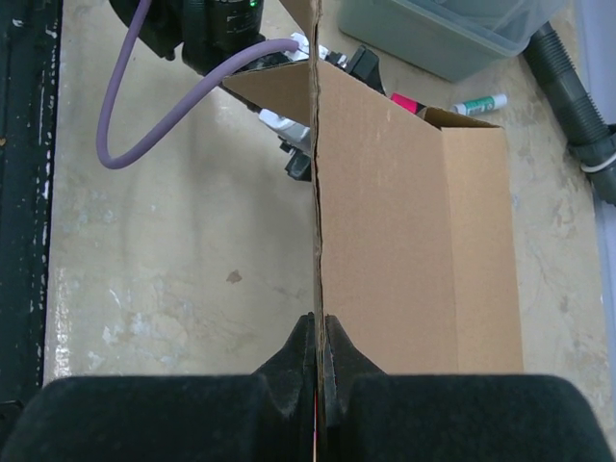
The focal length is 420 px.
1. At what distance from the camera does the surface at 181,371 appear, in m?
0.44 meters
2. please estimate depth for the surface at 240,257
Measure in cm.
47 centimeters
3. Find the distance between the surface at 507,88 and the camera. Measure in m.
0.59 meters
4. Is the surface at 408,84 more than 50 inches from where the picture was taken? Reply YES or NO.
NO
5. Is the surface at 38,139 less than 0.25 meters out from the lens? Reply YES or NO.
NO
